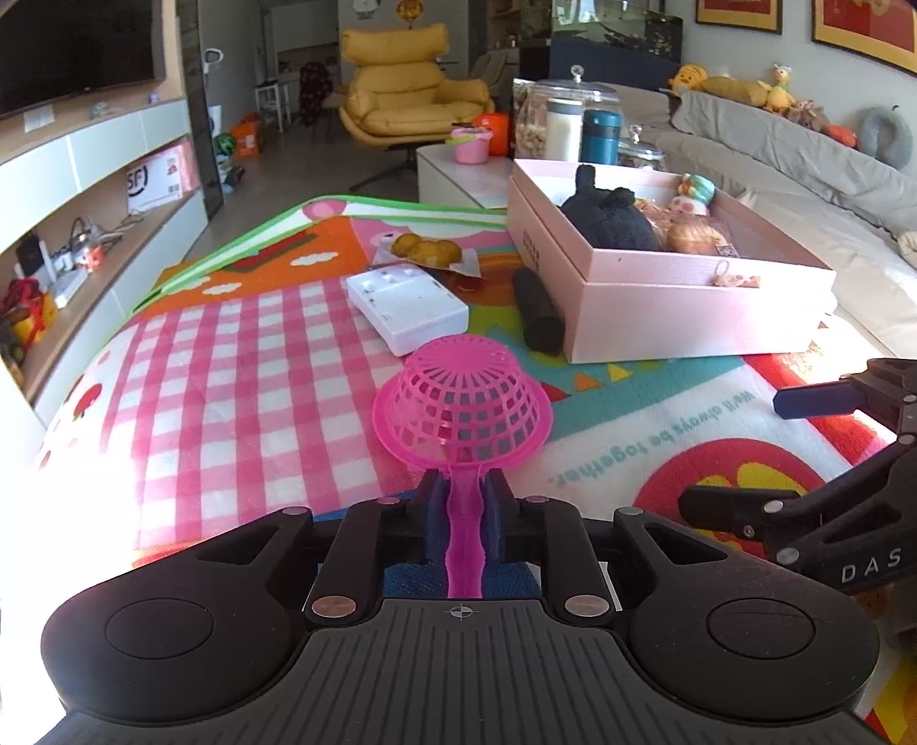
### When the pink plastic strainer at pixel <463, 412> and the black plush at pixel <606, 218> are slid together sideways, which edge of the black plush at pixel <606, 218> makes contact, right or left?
left

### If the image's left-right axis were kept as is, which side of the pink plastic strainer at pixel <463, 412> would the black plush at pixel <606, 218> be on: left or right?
right

